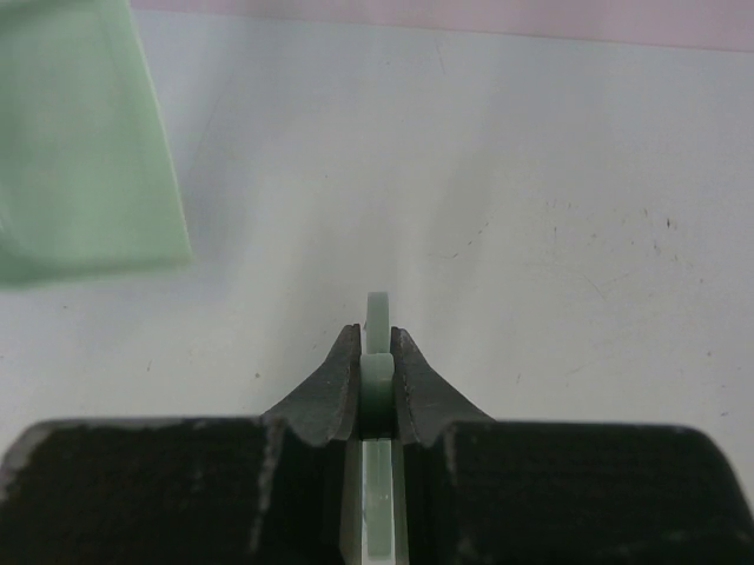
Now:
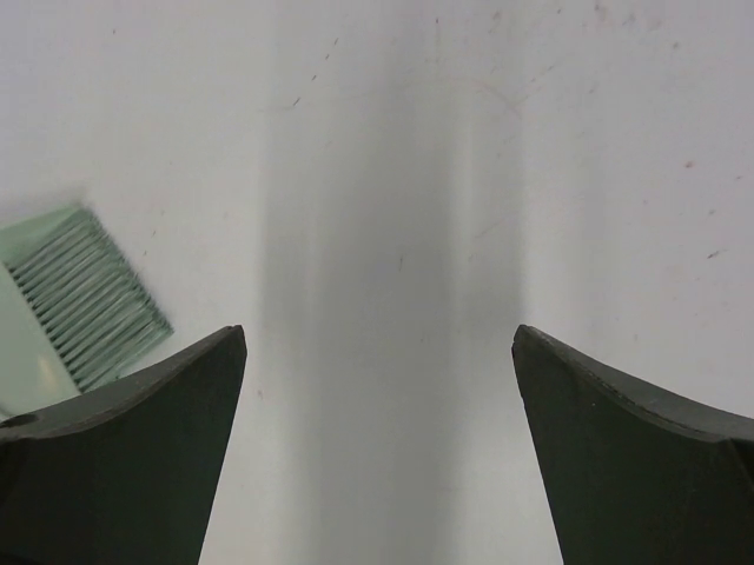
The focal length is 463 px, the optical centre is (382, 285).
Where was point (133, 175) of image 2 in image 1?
[325, 277]
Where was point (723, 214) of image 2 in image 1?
[727, 389]
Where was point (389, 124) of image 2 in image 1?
[518, 286]
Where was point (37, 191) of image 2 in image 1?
[243, 269]
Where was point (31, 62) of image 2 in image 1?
[259, 183]
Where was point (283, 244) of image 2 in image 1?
[435, 349]
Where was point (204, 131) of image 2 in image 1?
[385, 260]
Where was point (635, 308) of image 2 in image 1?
hidden
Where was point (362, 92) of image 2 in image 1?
[502, 262]
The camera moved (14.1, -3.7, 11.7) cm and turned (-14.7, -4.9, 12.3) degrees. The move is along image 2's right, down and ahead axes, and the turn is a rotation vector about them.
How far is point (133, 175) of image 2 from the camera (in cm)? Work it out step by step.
In image 1: (325, 277)
Lens distortion: small
Corrected for the turn = (325, 277) rotated by (14.7, 4.9, -12.3) degrees = (350, 165)
Disparity in x = 350 − 133 = 217 px
Pixels from centre = 350 − 382 = -32 px
Depth = (focal length × move right − pixels from centre × move ahead) ÷ disparity = (463 × 14.1 − (-32) × 11.7) ÷ 217 = (6528.3 − (-374.4)) ÷ 217 = 6902.7 ÷ 217 = 31.8 cm
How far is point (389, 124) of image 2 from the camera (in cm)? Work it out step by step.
In image 1: (518, 286)
Lens distortion: small
Corrected for the turn = (518, 286) rotated by (14.7, 4.9, -12.3) degrees = (552, 127)
Disparity in x = 552 − 389 = 163 px
Pixels from centre = 552 − 382 = 170 px
Depth = (focal length × move right − pixels from centre × move ahead) ÷ disparity = (463 × 14.1 − 170 × 11.7) ÷ 163 = (6528.3 − 1989) ÷ 163 = 4539.3 ÷ 163 = 27.8 cm
